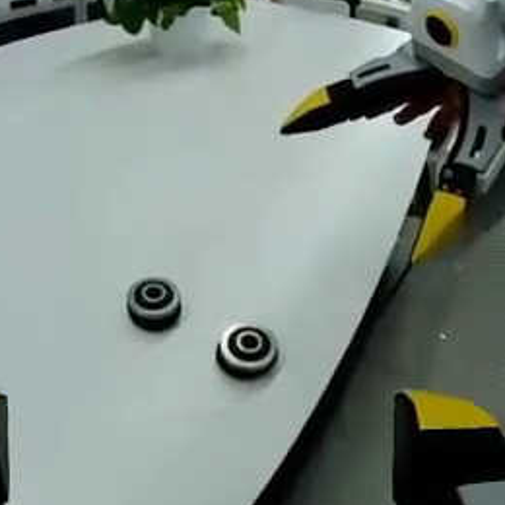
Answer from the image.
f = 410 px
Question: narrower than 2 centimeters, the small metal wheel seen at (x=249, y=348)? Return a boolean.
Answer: false

